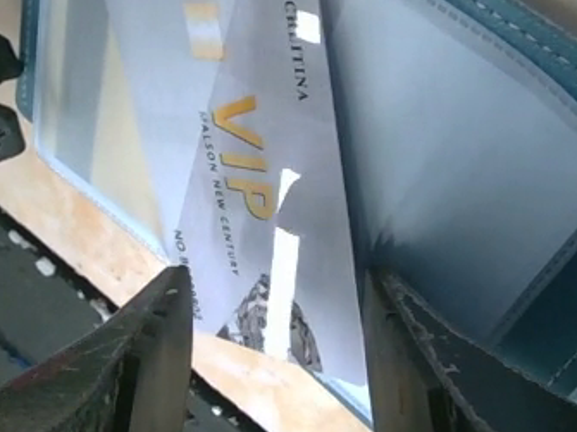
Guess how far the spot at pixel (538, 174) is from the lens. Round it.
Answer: ~11 cm
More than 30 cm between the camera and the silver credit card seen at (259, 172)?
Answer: no
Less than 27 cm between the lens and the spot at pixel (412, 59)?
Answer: yes
